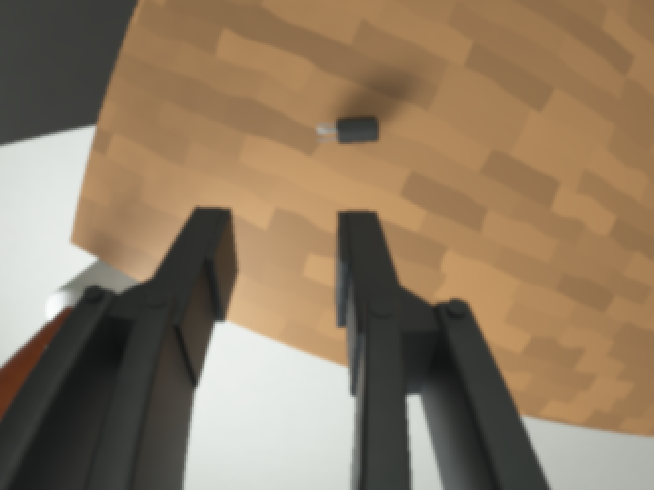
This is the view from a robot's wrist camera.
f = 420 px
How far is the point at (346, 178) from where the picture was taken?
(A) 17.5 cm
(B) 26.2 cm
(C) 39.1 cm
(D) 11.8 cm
C
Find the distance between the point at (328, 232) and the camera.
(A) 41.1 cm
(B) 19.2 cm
A
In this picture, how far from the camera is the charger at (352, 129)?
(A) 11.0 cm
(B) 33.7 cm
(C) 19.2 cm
B
